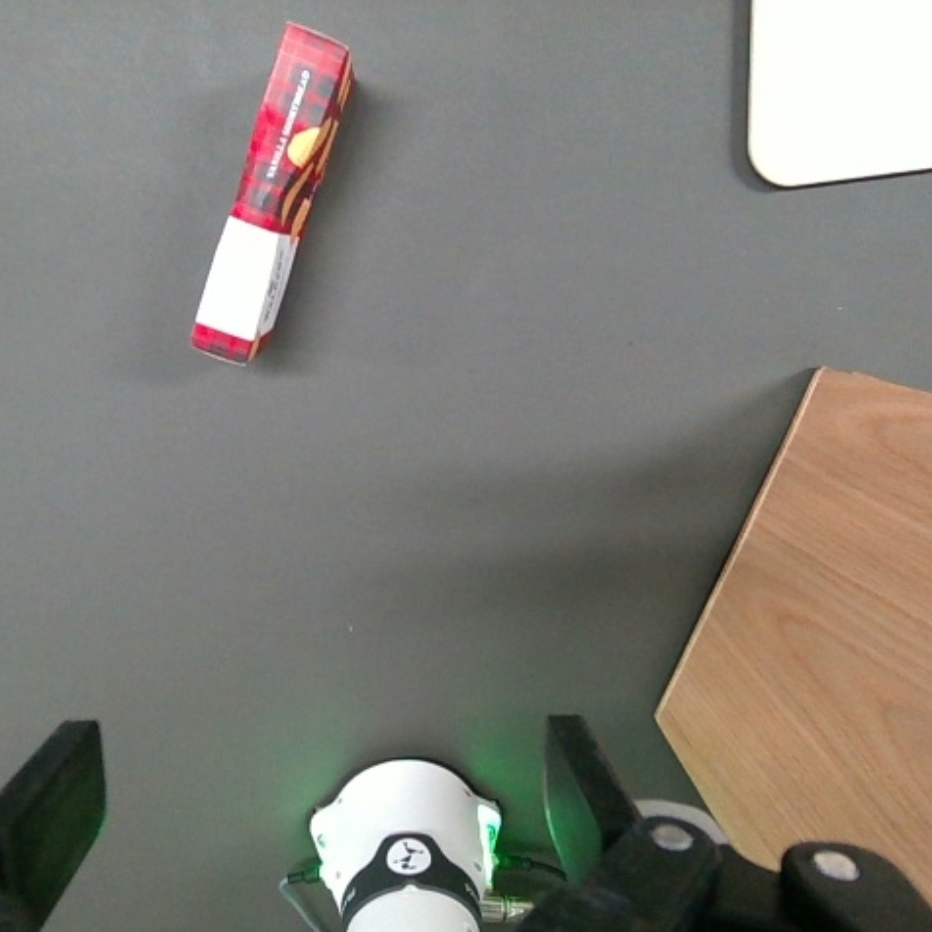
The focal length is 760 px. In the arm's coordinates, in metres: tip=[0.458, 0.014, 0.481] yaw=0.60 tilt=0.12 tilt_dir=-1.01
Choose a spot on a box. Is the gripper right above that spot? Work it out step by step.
Box: pixel (312, 79)
Going straight down, the gripper lands at: (359, 377)
Error right in the picture ≈ -0.024 m
Error up in the picture ≈ 0.203 m
Picture right, in the arm's axes = (cos(yaw), sin(yaw)) = (cos(0.60), sin(0.60)) = (0.825, 0.565)
Picture up, in the arm's axes = (-sin(yaw), cos(yaw)) = (-0.565, 0.825)
Move = error right × picture right + error up × picture up = -0.024 × (0.825, 0.565) + 0.203 × (-0.565, 0.825) = (-0.134, 0.154) m
Goal = tip + move = (0.458, 0.014) + (-0.134, 0.154) = (0.324, 0.168) m
Distance to move = √((-0.134)² + 0.154²) = 0.204 m
Lined up (within 0.02 m)? 0.204 ≥ 0.02, so no
